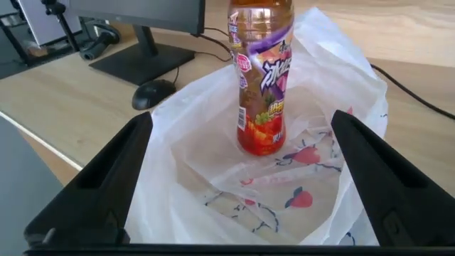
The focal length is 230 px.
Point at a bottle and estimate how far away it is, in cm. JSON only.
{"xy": [259, 18], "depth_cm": 18.4}
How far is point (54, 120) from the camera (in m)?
0.400
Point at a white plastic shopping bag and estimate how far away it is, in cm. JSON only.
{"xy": [220, 195], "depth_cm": 23.6}
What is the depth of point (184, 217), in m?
0.215
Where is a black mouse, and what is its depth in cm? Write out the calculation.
Location: (155, 89)
Endpoints: (132, 105), (169, 81)
Apparent span = sqrt((169 - 132)^2 + (105 - 81)^2) = 44 px
Physical span: about 8.0 cm
Distance from the camera = focal length * physical span / apparent span = 230 * 8.0 / 44 = 41.8 cm
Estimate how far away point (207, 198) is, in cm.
23.4
